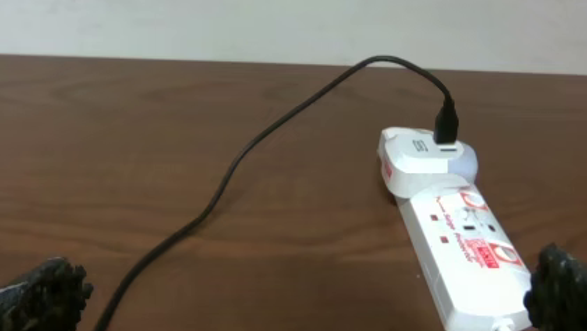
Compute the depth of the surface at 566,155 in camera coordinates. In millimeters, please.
I'd estimate 456 millimeters.

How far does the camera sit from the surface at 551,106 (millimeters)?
It's about 544 millimeters away.

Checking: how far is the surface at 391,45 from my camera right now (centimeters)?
I'd say 60.9 centimeters.

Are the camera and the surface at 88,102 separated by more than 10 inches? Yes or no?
Yes.

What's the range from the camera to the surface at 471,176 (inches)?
It's roughly 13.7 inches from the lens.

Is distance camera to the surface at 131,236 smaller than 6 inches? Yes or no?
No.

